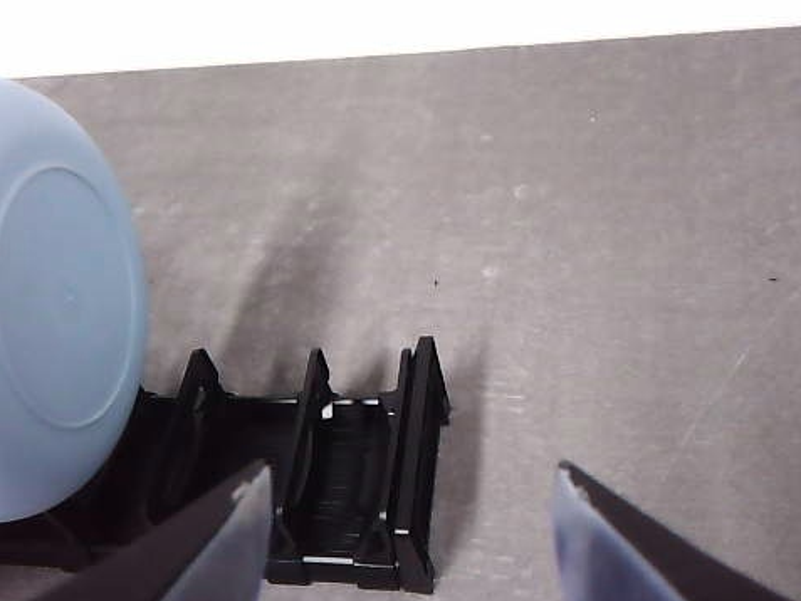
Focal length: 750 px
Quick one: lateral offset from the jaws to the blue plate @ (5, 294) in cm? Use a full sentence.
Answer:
For the fingers to line up with the blue plate @ (5, 294), the hand should shift 16.5 cm left.
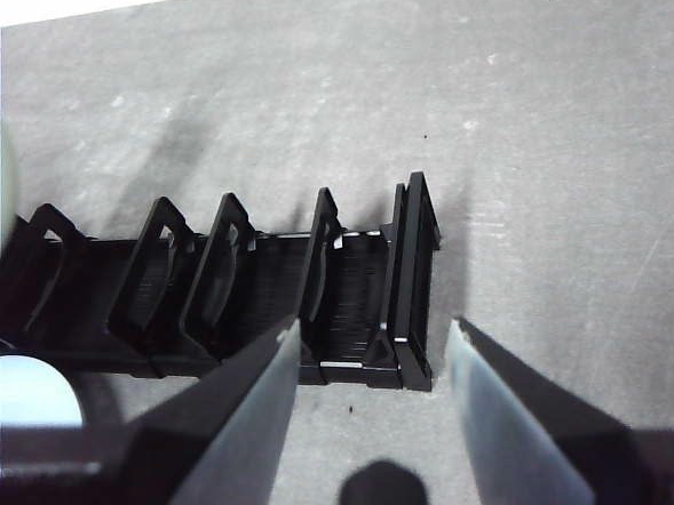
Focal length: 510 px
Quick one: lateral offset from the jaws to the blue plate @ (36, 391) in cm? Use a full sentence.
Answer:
For the fingers to line up with the blue plate @ (36, 391), the hand should shift 25.4 cm left.
